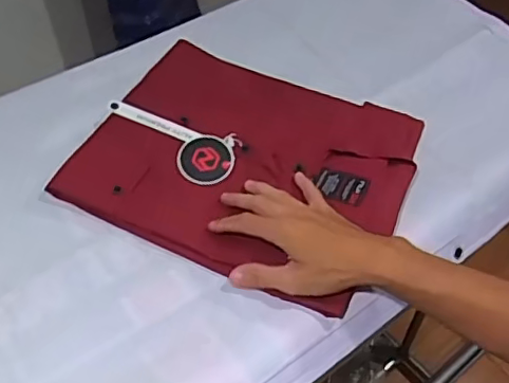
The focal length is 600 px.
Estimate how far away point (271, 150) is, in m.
0.635
